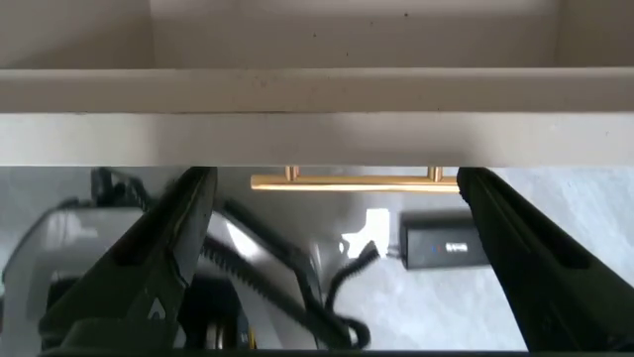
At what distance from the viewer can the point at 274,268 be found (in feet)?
1.377

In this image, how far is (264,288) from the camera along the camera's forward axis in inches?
16.53

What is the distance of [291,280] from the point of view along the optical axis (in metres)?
0.427
